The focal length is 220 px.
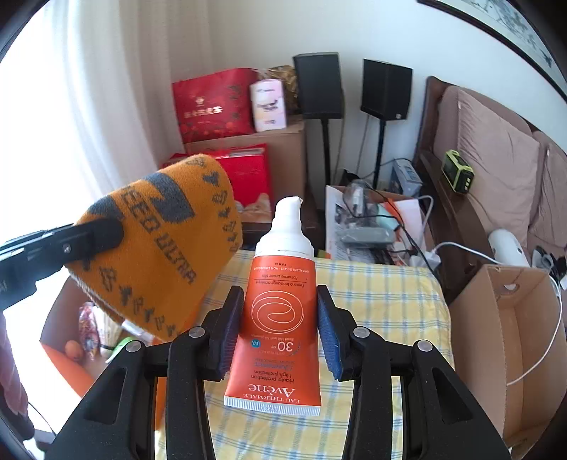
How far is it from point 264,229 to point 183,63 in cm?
64.8

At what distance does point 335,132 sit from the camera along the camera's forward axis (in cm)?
85.8

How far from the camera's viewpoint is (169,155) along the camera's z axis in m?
0.624

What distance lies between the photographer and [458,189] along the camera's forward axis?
47.2 centimetres

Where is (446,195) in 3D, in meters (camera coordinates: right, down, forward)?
(0.493, -0.117, 0.488)

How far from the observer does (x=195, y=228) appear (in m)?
0.154

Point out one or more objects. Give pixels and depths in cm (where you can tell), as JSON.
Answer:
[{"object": "white cap", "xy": [286, 235], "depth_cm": 12.0}, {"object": "open cardboard box", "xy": [514, 318]}, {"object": "table", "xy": [383, 301], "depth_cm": 28.3}]

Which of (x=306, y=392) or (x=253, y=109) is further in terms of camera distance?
(x=253, y=109)

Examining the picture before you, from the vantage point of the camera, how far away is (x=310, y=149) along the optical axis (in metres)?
0.897

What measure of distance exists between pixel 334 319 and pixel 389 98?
79.4 centimetres

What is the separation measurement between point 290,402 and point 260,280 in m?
0.062

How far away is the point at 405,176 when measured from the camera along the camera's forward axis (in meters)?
0.733

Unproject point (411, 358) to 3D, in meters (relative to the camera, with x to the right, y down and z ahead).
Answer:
(0.051, 0.047, 0.062)

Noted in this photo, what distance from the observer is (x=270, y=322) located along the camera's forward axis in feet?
0.315

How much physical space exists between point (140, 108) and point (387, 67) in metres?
0.740

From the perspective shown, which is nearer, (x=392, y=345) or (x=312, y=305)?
(x=392, y=345)

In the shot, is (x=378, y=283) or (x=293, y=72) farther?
(x=293, y=72)

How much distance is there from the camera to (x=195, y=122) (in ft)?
1.842
